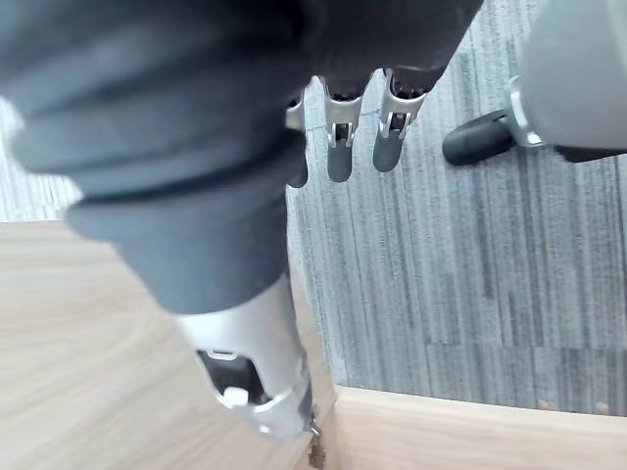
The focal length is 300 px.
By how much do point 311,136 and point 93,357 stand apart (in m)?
0.570

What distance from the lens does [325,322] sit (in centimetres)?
70.8

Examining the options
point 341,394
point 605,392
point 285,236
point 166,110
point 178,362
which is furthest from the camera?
point 341,394

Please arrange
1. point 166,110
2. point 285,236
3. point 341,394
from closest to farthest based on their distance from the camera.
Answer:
point 166,110 < point 285,236 < point 341,394

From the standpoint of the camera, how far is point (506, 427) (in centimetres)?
51.6

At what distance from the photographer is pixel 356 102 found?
13.3cm

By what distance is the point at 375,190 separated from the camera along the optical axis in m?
0.622

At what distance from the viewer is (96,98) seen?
0.122 ft

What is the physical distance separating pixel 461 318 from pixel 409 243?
17.5 centimetres

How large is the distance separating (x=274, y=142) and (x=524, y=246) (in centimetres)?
61.2

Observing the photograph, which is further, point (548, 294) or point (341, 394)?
point (341, 394)

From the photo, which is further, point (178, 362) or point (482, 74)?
point (482, 74)

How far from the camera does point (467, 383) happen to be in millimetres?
582

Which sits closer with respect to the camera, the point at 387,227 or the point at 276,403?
the point at 276,403

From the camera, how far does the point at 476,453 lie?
0.531 meters

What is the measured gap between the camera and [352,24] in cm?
5.1

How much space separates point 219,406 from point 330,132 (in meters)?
0.385

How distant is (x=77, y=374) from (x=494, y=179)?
0.646 meters

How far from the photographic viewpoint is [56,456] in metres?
0.240

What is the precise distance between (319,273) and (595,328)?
19.75 inches

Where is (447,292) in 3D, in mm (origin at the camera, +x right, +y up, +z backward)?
(280, -90, -582)

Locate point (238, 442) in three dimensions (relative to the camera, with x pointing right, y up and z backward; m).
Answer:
(-0.090, -0.266, -0.403)

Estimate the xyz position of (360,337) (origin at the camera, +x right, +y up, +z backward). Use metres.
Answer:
(0.126, -0.206, -0.672)
